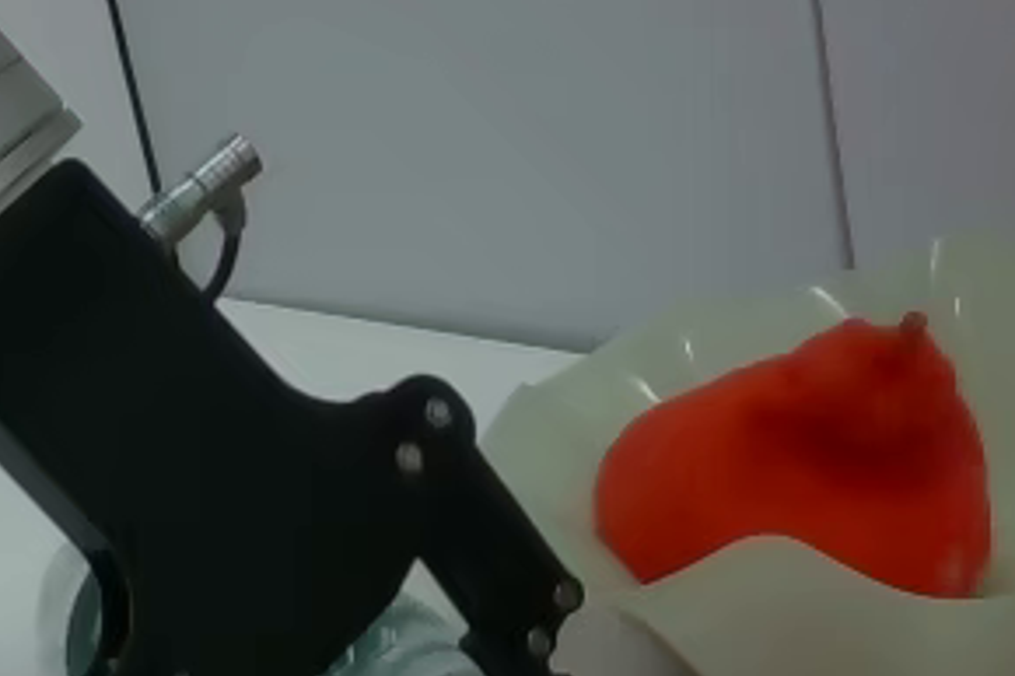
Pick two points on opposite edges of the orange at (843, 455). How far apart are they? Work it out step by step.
Physical span ≈ 8.2 cm
Endpoints: (607, 455), (985, 455)
Apparent span = 985 − 607 = 378 px
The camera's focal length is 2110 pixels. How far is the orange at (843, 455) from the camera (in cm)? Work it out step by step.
Depth = focal length × physical span ÷ apparent span = 2110 × 8.2 ÷ 378 = 45.8 cm
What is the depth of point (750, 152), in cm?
64.7
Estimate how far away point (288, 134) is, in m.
0.855
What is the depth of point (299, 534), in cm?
35.4
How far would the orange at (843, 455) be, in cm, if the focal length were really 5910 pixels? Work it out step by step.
Depth = focal length × physical span ÷ apparent span = 5910 × 8.2 ÷ 378 = 128.2 cm
